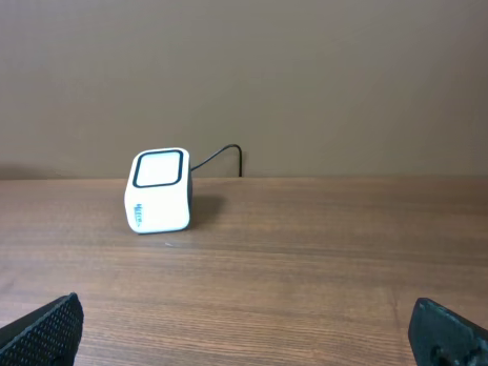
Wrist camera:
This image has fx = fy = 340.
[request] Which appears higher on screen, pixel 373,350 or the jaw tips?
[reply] the jaw tips
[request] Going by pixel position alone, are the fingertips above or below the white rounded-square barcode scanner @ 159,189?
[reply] below
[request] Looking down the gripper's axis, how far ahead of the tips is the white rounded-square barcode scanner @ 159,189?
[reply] 14.4 inches
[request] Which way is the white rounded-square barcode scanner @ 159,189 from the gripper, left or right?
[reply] left
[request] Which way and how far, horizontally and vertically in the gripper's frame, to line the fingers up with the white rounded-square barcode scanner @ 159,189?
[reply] 4.9 inches to the left and 5.2 inches down
